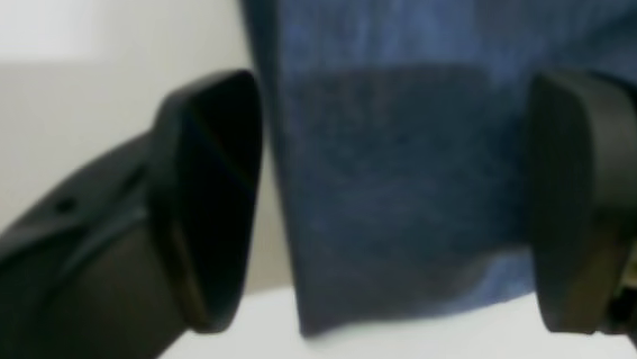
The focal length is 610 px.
In camera coordinates, the surface at (209, 25) has a depth of 11.8 cm.
In camera coordinates, the surface at (209, 34) has a depth of 11.9 cm.
In camera coordinates, the surface at (604, 29) has a depth of 11.6 cm.
In camera coordinates, the surface at (140, 19) has a depth of 11.8 cm.
